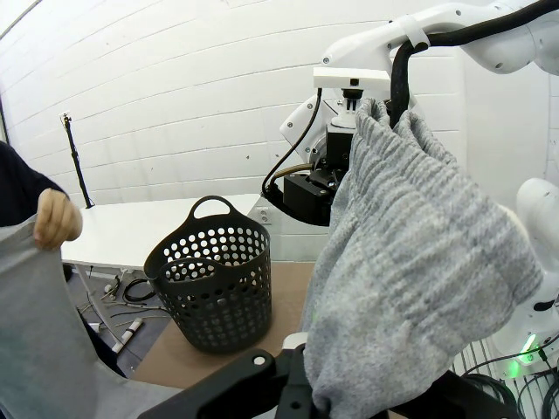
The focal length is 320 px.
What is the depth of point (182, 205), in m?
1.38
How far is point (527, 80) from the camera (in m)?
1.16
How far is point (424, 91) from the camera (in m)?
1.45
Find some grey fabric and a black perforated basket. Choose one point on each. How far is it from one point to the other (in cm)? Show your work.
Grey fabric: at (55, 377), depth ≈ 36.9 cm
Black perforated basket: at (198, 261), depth ≈ 64.1 cm
Difference in the image plane ≈ 25.7 cm
Depth difference = 64.1 − 36.9 = 27.2 cm
Straight-line distance = √(difference in the image plane² + depth difference²) = √(25.7² + 27.2²) = 37.4 cm
